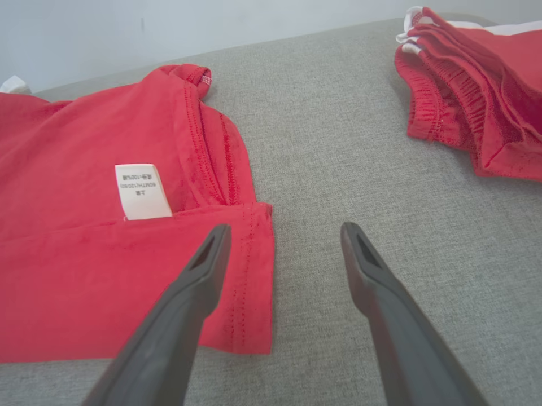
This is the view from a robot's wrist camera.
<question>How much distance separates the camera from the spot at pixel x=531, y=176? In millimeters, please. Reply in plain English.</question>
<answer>From where the picture was taken, the spot at pixel x=531, y=176 is about 138 millimeters away.</answer>
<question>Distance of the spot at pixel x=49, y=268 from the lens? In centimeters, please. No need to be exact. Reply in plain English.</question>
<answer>The spot at pixel x=49, y=268 lies at roughly 18 centimeters from the camera.</answer>
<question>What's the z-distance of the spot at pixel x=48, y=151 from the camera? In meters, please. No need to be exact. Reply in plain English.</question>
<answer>The distance from the camera to the spot at pixel x=48, y=151 is 0.25 meters.</answer>
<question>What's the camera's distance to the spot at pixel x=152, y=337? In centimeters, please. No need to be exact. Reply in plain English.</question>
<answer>From the lens, the spot at pixel x=152, y=337 is about 6 centimeters away.</answer>
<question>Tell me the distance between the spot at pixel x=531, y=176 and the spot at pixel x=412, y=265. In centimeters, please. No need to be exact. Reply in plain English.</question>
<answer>In the real scene, the spot at pixel x=531, y=176 and the spot at pixel x=412, y=265 are separated by 8 centimeters, point to point.</answer>
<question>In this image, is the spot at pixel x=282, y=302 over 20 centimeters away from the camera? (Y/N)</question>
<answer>N</answer>
